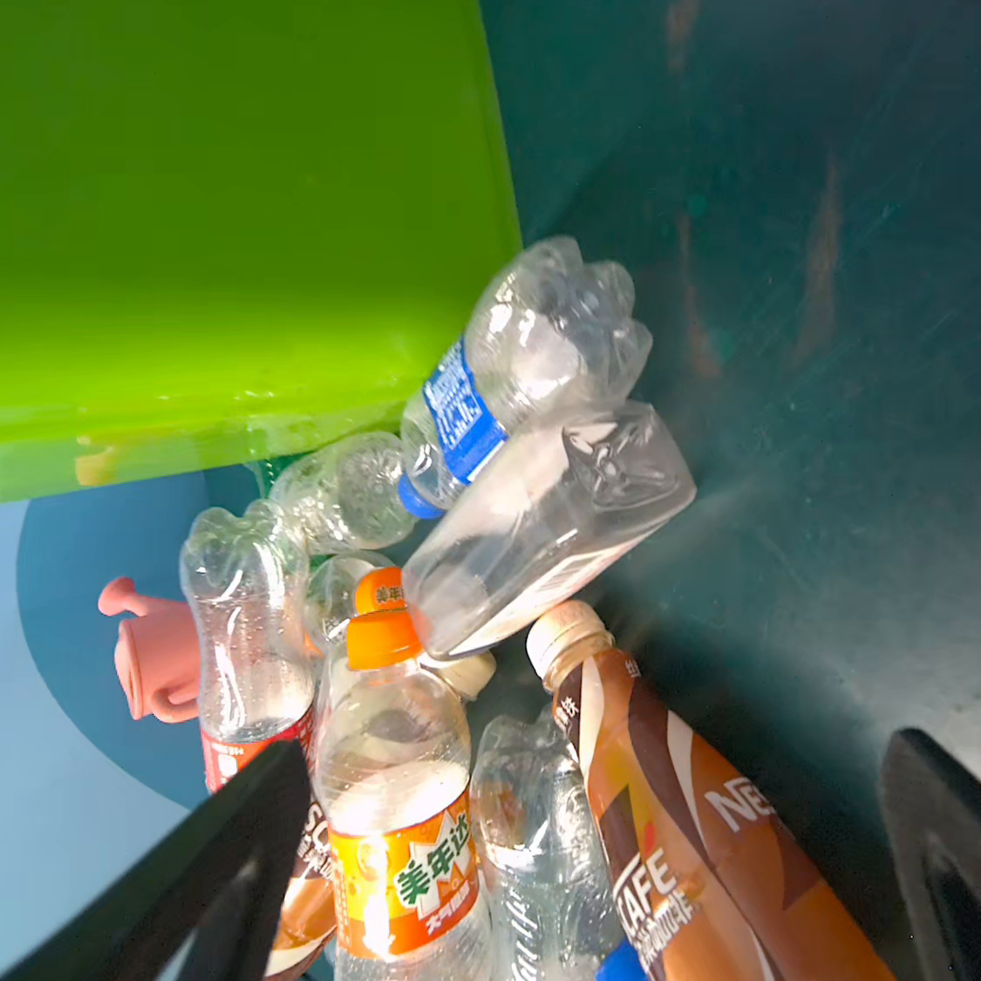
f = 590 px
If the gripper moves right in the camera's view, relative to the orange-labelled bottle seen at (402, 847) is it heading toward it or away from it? away from it
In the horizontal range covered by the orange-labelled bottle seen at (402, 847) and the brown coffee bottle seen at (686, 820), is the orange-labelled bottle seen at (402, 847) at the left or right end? left
